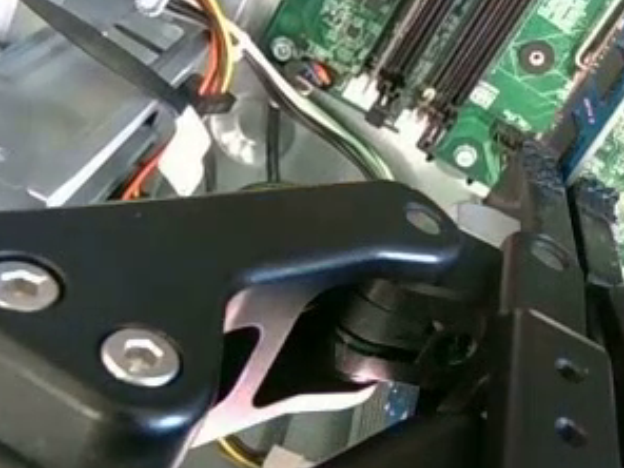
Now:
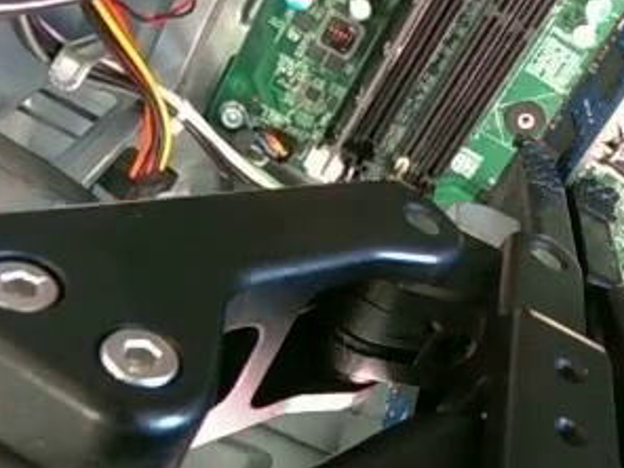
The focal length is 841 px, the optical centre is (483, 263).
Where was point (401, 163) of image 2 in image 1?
[428, 93]
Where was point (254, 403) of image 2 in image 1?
on the gripper
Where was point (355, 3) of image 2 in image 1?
out of view
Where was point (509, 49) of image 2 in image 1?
out of view
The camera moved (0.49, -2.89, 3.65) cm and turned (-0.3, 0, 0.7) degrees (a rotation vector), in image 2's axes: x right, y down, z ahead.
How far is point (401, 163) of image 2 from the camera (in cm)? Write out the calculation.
Match in image 1: (428, 93)
Lens distortion: small
Without the rotation = (428, 93) rotated by (0.3, 0, -0.7) degrees = (426, 89)
Shift in y = 89 - 163 = -74 px
Pixels from centre = 89 - 263 = -174 px
Depth = (focal length * move down - pixels from centre * move ahead) / shift = (841 * (-2.89) - (-174) * 3.65) / (-74) = (-2430.49 - (-635.1)) / (-74) = -1795.39 / (-74) = 24.3 cm
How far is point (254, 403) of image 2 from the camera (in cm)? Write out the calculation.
Match in image 1: it moves with the camera, so can't triangulate
Depth ≈ 10.1 cm
